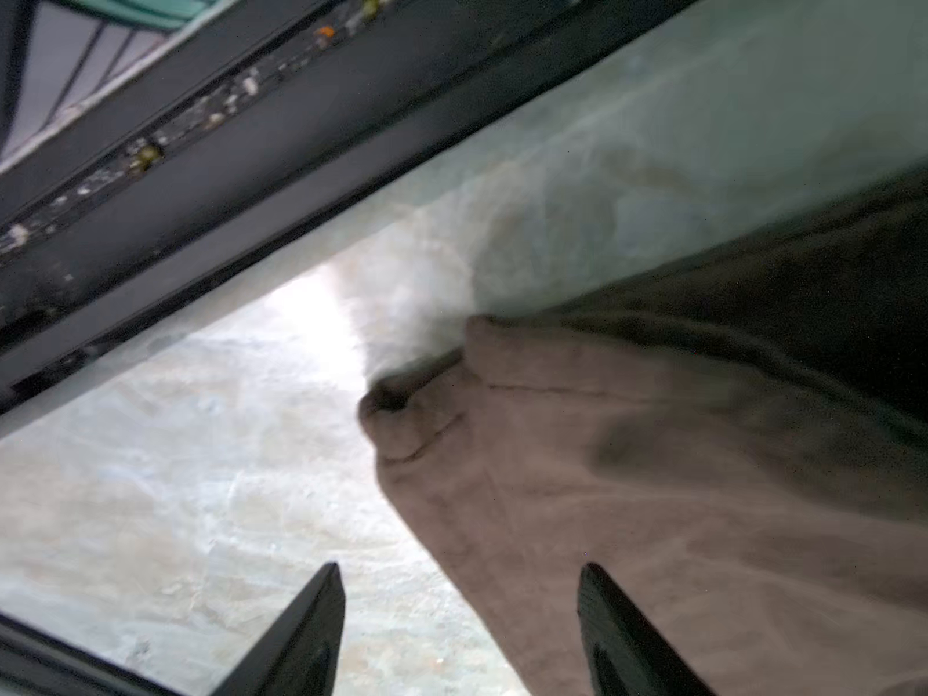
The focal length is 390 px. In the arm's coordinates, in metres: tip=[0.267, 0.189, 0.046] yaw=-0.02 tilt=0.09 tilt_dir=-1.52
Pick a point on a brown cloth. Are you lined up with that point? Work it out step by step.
Brown cloth: at (559, 443)
Spot straight below the gripper: (456, 481)
Gap right in the image ≈ 0.028 m
Gap up in the image ≈ 0.018 m
Image right, in the arm's axes = (cos(yaw), sin(yaw)) = (cos(-0.02), sin(-0.02)) = (1.000, -0.020)
Image up, in the arm's axes = (-sin(yaw), cos(yaw)) = (0.020, 1.000)
Move = gap right × image right + gap up × image up = 0.028 × (1.000, -0.020) + 0.018 × (0.020, 1.000) = (0.028, 0.017) m
Target = tip + move = (0.267, 0.189) + (0.028, 0.017) = (0.295, 0.206) m
Distance to move = √(0.028² + 0.017²) = 0.033 m
Lined up (within 0.02 m)? 0.033 ≥ 0.02, so no
